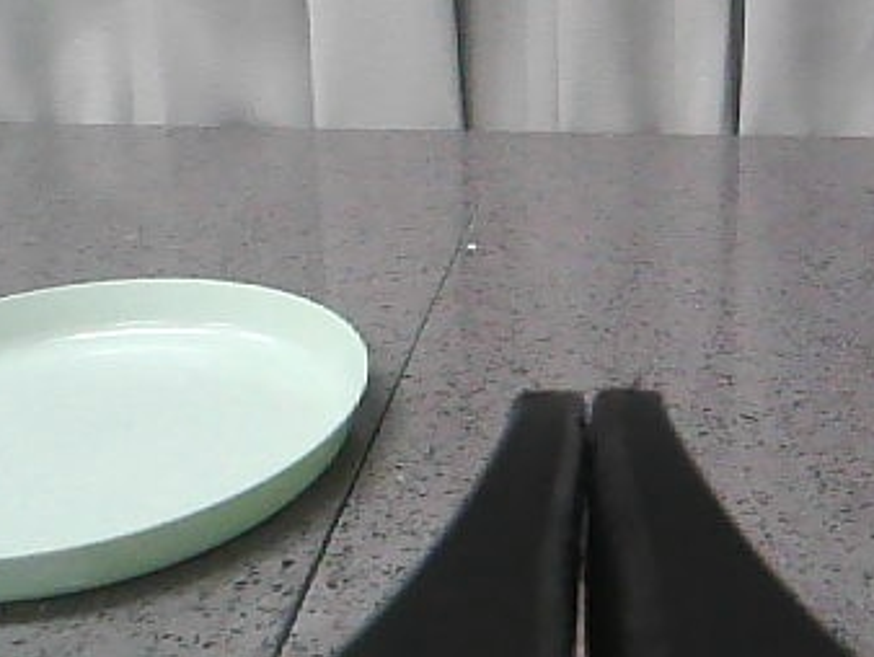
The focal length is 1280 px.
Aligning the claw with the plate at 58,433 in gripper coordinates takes 6.8 inches to the left and 6.6 inches down.
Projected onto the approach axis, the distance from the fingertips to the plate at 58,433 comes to 10.5 inches.
